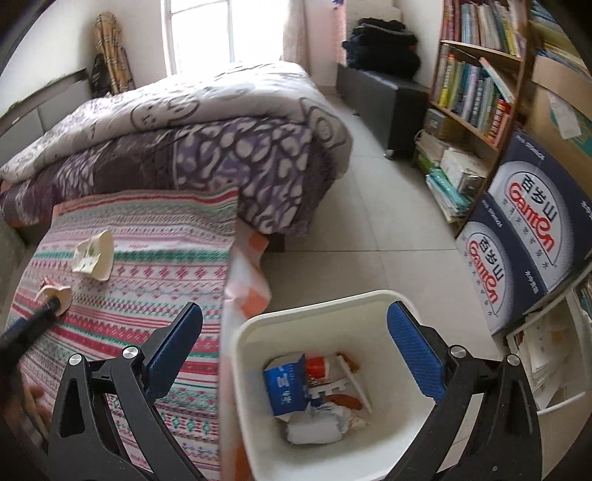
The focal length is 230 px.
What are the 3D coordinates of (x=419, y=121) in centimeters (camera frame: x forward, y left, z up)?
(80.9, -55.1, 54.2)

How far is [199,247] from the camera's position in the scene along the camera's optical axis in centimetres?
30.0

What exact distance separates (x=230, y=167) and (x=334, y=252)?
0.376m

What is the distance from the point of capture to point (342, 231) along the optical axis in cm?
69.5

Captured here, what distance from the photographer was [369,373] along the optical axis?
1.228 ft

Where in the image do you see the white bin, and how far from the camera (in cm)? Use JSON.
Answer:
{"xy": [315, 307], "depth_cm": 25.3}

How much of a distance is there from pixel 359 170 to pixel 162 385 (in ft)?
3.269

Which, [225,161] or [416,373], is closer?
[416,373]

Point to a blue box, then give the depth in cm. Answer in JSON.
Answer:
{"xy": [285, 385], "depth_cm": 32.3}

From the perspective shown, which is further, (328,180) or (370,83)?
(370,83)

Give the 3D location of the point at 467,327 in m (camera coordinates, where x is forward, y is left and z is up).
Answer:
(0.466, -0.475, -0.236)

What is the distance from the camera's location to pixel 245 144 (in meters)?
0.384

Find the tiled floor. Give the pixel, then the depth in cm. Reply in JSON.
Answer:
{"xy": [389, 229], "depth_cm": 70.2}

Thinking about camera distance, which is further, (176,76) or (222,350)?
(176,76)

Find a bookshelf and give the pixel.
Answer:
(474, 85)

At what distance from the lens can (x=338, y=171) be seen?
20.25 inches

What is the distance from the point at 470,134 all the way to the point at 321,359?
103.9 centimetres

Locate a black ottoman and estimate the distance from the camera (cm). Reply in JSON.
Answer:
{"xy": [389, 96], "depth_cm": 81.5}

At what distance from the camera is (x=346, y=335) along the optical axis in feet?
1.097

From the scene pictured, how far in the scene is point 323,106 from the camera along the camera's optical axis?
0.457m

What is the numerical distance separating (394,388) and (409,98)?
101.0 cm

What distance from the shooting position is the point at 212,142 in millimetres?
383
